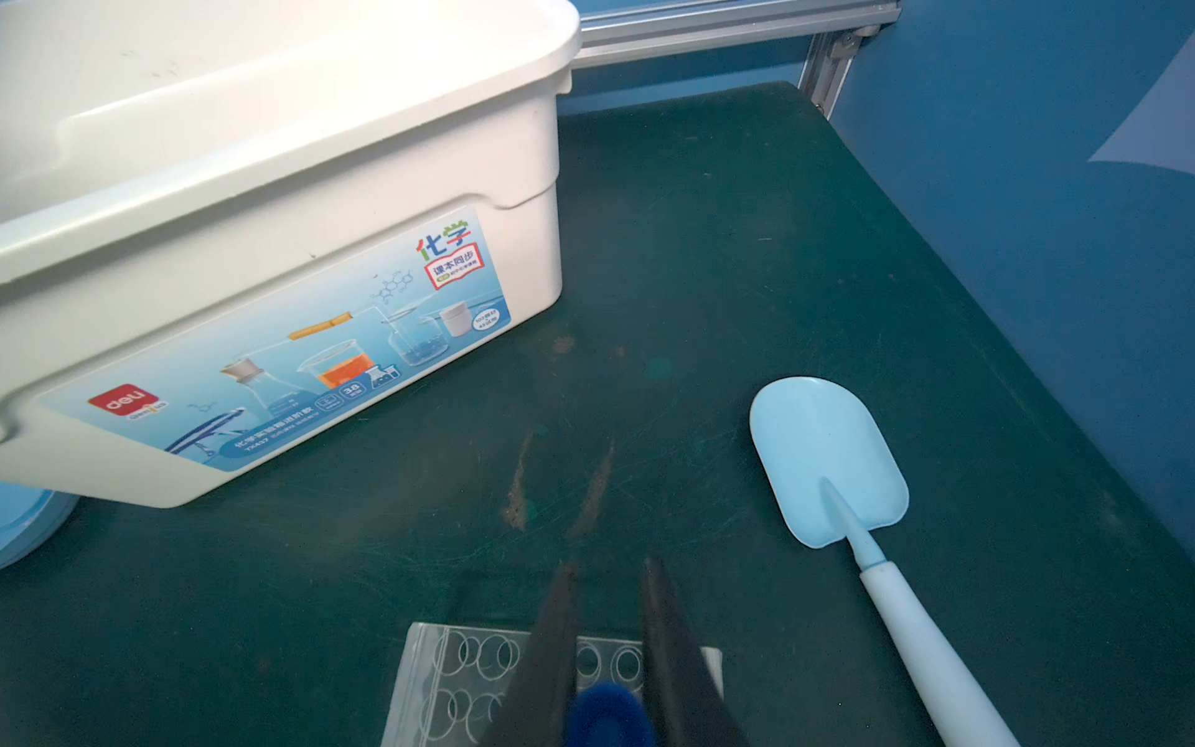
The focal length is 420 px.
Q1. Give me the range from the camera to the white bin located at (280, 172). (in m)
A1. 0.14 metres.

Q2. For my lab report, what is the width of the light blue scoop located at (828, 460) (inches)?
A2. 3 inches.

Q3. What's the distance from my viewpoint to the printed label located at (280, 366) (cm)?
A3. 21 centimetres.

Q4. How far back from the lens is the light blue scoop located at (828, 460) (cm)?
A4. 24 centimetres.

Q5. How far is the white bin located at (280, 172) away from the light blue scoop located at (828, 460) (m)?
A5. 0.28 metres.

